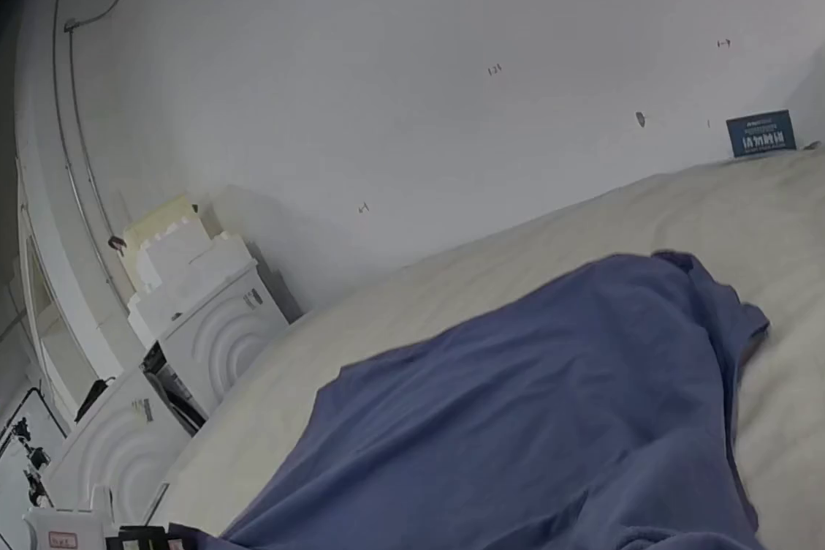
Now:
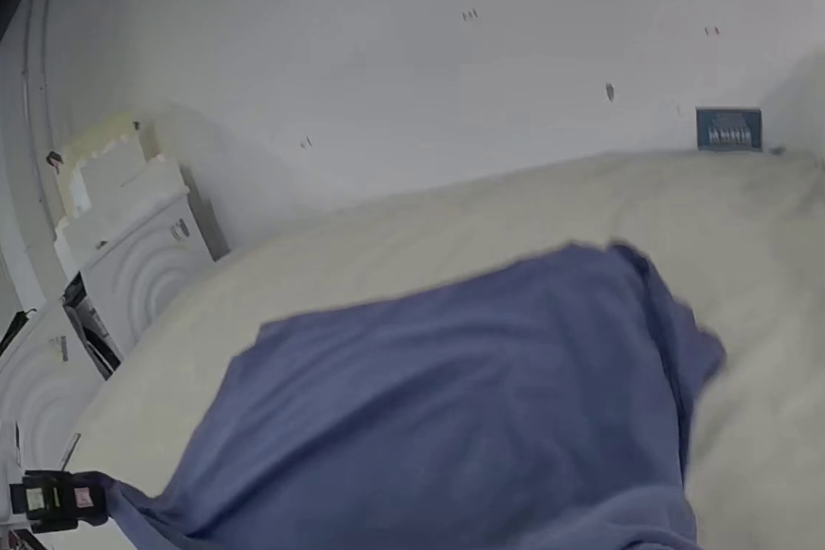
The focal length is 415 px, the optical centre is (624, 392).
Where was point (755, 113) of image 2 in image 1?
[784, 114]
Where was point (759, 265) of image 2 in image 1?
[798, 248]
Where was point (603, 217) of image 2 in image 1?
[648, 231]
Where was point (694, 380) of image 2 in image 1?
[738, 344]
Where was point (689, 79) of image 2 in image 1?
[711, 92]
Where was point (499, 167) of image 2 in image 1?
[550, 204]
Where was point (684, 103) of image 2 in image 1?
[713, 117]
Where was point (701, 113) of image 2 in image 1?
[732, 124]
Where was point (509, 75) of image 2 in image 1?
[544, 116]
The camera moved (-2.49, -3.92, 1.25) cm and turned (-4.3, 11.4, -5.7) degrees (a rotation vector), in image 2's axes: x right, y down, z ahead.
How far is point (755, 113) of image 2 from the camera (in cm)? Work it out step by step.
Same point in image 1: (784, 114)
Lens distortion: too large to triangulate
Estimated depth ≈ 92.1 cm
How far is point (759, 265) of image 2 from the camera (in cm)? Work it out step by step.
Same point in image 1: (798, 248)
Lens distortion: too large to triangulate
Estimated depth ≈ 44.7 cm
